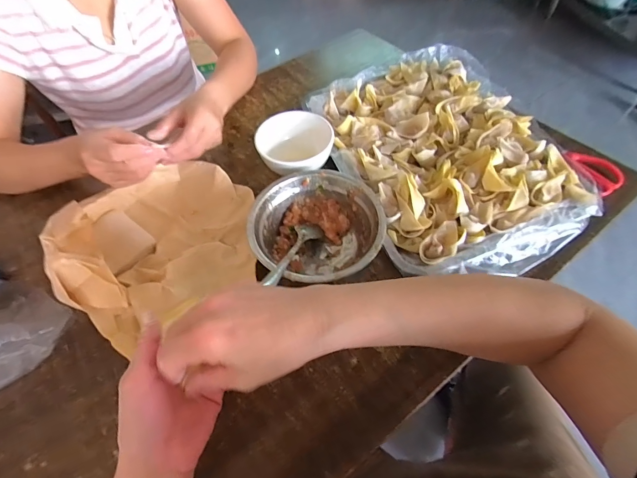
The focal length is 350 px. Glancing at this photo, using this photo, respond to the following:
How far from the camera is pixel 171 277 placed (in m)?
0.401

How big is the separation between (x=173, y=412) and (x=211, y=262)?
19.2cm

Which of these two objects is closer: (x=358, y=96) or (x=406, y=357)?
(x=406, y=357)

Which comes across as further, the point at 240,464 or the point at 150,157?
the point at 150,157

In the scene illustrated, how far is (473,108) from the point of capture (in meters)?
0.532

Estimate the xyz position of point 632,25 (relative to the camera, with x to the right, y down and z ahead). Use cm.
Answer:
(173.8, -118.3, 191.8)

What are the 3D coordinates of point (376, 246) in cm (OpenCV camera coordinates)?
(6.3, 0.7, 37.6)

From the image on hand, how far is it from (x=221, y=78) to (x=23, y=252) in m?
0.372

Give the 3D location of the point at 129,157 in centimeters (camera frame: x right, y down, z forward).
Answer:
(-21.6, -9.4, 38.8)

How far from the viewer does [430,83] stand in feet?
1.869

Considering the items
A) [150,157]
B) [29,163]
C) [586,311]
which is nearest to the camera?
[586,311]

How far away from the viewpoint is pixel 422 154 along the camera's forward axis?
0.475 m

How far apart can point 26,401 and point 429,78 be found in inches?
27.66

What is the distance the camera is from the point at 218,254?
42.4cm

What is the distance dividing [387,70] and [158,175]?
1.396 feet

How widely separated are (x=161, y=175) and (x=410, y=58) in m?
0.468

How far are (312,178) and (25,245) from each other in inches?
15.76

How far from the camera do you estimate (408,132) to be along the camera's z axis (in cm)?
51.8

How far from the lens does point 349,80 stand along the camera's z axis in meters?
0.582

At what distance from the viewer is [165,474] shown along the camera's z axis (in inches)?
10.00

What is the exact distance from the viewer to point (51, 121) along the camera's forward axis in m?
0.914

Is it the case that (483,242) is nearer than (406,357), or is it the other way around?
(406,357)

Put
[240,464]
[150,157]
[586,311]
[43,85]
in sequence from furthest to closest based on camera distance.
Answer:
1. [43,85]
2. [150,157]
3. [240,464]
4. [586,311]
